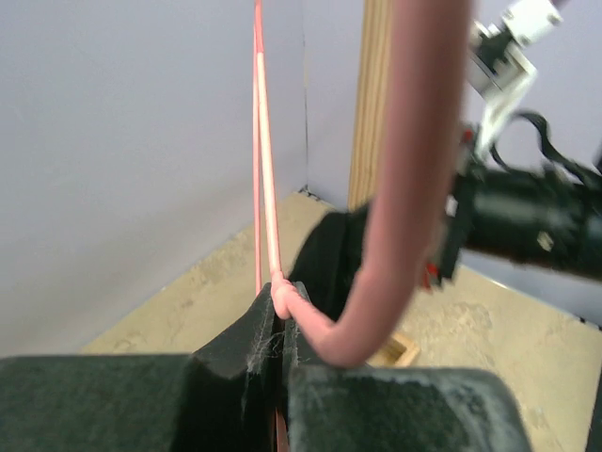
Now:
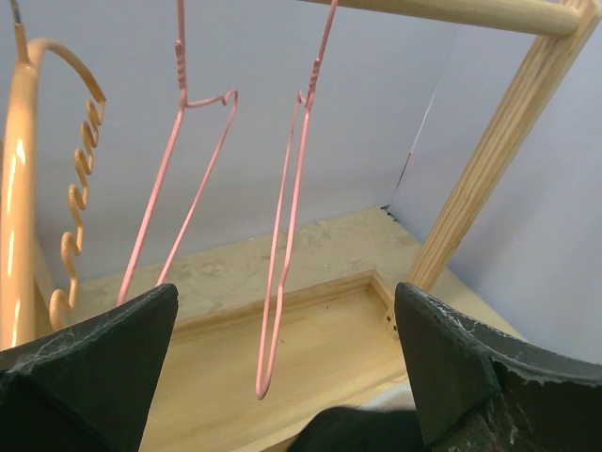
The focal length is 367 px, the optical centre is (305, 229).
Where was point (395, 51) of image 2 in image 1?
[237, 17]
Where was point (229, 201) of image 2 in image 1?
[114, 261]
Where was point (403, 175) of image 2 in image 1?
[307, 149]
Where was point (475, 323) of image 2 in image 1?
on the gripper
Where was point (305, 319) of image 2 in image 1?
hidden
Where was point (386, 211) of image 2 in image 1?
[305, 193]
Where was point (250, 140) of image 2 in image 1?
[103, 185]
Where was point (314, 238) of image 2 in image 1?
[236, 257]
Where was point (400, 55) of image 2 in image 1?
[245, 20]
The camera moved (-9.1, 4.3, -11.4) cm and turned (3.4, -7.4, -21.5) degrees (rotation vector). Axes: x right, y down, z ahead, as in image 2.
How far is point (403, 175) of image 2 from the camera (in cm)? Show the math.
In image 1: (307, 149)
Lens distortion: small
Corrected for the turn = (307, 149) rotated by (-3.4, 7.4, 21.5) degrees = (379, 185)
Parallax in x = 379 - 403 = -24 px
Pixels from centre = 379 - 305 = 74 px
Depth = (focal length × move right - pixels from centre × move ahead) / parallax = (367 × (-9.1) - 74 × (-11.4)) / (-24) = (-3339.7 - (-843.6)) / (-24) = -2496.1 / (-24) = 104.0 cm
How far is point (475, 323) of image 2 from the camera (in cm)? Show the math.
In image 1: it moves with the camera, so can't triangulate
Depth ≈ 9.8 cm
